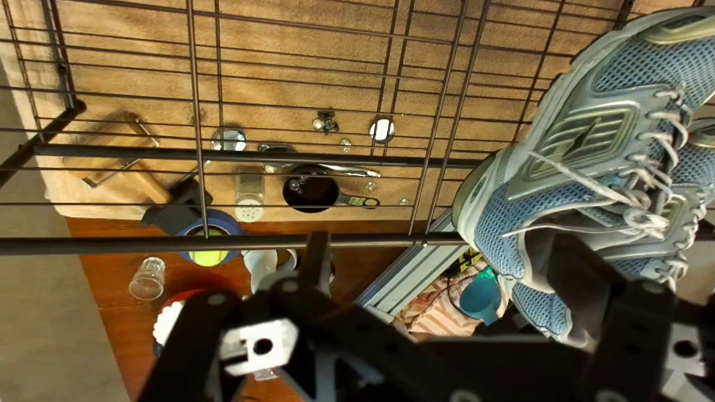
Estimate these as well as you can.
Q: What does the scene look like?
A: A dark wire rack stretches across the view, with a pair of blue and grey athletic shoes on the right. Below the rack are a tan surface and a reddish-brown wooden one holding various household items, including a clear glass and a dark round pan. Dark gripper parts show at the bottom edge.
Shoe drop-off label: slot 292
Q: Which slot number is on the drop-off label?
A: The label says slot 292.
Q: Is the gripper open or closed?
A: It is open.
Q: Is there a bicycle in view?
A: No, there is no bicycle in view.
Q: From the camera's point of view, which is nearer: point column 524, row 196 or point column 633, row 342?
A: point column 633, row 342
